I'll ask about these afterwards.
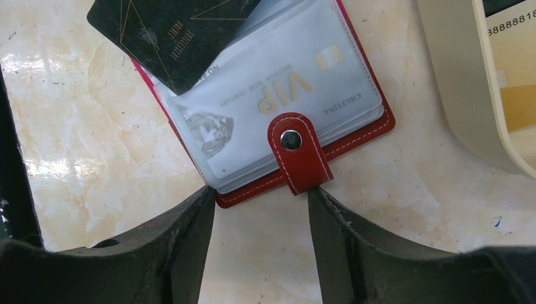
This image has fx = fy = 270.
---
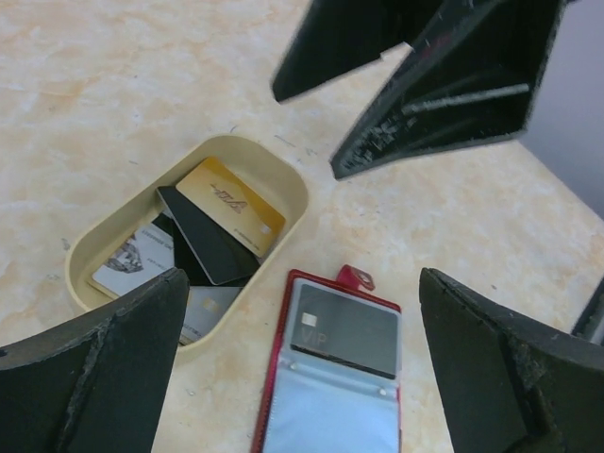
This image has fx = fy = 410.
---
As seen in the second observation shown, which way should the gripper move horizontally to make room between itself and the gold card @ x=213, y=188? right
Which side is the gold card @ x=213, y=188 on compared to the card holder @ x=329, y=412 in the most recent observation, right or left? left
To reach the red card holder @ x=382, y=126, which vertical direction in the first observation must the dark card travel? down
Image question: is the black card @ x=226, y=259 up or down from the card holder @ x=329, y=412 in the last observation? up
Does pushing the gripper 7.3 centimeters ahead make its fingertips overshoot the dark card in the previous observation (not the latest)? yep
